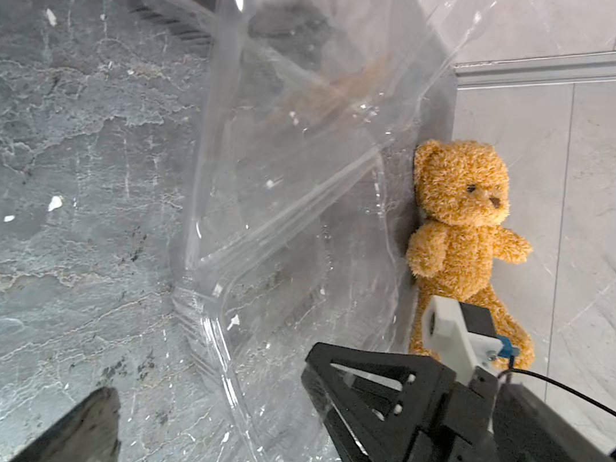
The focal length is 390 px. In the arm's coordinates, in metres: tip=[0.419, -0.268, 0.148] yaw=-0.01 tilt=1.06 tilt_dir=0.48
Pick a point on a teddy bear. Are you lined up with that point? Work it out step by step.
Teddy bear: at (462, 181)
Where the gripper would land, going straight down: (57, 317)
Error right in the picture ~ 0.442 m
Error up in the picture ~ 0.049 m
Picture right, in the arm's axes = (cos(yaw), sin(yaw)) = (cos(-0.01), sin(-0.01)) = (1.000, -0.010)
Picture up, in the arm's axes = (-sin(yaw), cos(yaw)) = (0.010, 1.000)
Move = error right * picture right + error up * picture up = 0.442 * (1.000, -0.010) + 0.049 * (0.010, 1.000) = (0.442, 0.045) m
Goal = tip + move = (0.419, -0.268) + (0.442, 0.045) = (0.861, -0.223) m
Length of the move = sqrt(0.442**2 + 0.045**2) = 0.444 m
Lined up (within 0.02 m)? 0.444 >= 0.02, so no
